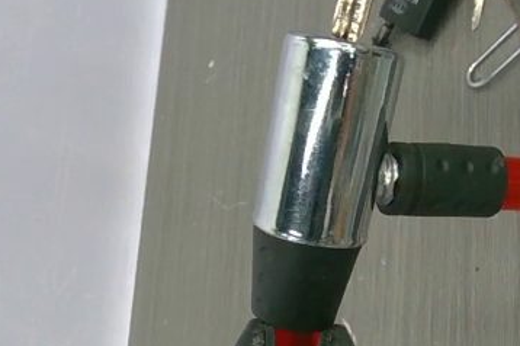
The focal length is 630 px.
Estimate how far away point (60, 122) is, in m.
0.705
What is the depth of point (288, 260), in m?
0.128
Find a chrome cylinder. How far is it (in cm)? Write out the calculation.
Location: (336, 93)
Opposite edges: (305, 243), (345, 42)
Size in pixels = sqrt((345 - 305)**2 + (243 - 42)**2) = 205 px
Physical size ~ 3.9 cm
Depth = focal length * physical size / size in pixels = 630 * 3.9 / 205 = 12.0 cm
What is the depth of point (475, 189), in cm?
13.8
